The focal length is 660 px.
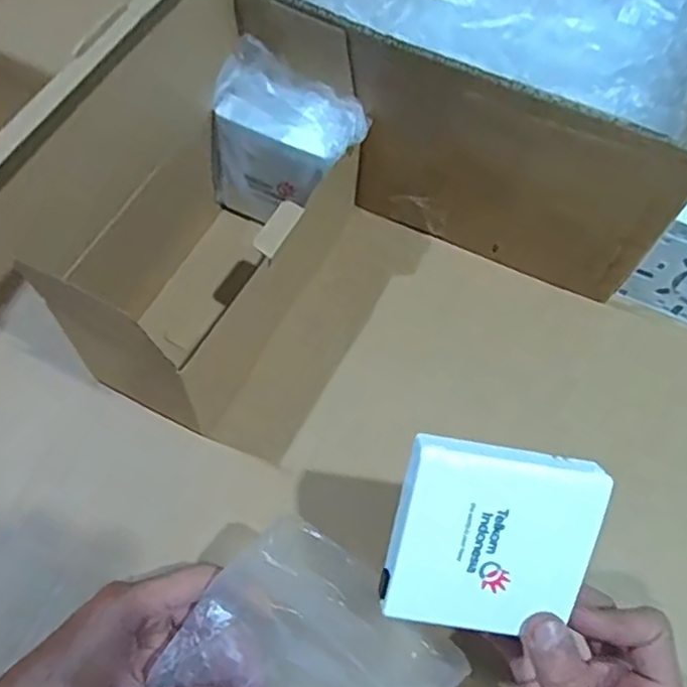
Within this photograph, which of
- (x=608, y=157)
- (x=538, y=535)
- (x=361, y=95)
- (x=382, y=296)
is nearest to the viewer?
(x=538, y=535)

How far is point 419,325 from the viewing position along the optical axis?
48.5 centimetres

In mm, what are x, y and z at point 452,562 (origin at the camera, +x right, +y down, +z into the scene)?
(49, 99, 287)

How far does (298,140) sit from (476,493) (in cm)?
26.2

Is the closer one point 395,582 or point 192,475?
point 395,582

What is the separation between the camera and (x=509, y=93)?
0.386 meters

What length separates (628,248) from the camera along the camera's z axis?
0.440m

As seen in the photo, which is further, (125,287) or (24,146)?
(125,287)

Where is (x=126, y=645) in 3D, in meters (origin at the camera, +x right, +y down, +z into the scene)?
(-0.109, 0.152, 0.313)

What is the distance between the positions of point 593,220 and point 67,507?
0.386 m

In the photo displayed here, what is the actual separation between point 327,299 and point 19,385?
22.2cm

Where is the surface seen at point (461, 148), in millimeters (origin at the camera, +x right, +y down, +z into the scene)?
(75, -121, 437)

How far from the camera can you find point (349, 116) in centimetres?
42.8

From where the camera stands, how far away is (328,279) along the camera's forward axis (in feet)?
1.619

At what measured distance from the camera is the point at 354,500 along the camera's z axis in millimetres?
411

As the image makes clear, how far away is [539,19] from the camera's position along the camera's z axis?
58.2 cm

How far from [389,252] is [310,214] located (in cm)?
6.8

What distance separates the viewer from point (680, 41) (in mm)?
537

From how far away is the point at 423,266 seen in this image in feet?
1.655

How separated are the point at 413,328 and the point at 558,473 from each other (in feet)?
0.701

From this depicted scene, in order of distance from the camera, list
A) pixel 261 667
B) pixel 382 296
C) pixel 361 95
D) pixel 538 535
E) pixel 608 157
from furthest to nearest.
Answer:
pixel 382 296
pixel 361 95
pixel 608 157
pixel 261 667
pixel 538 535

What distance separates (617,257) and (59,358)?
1.259 ft

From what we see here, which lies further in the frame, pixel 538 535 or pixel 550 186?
pixel 550 186
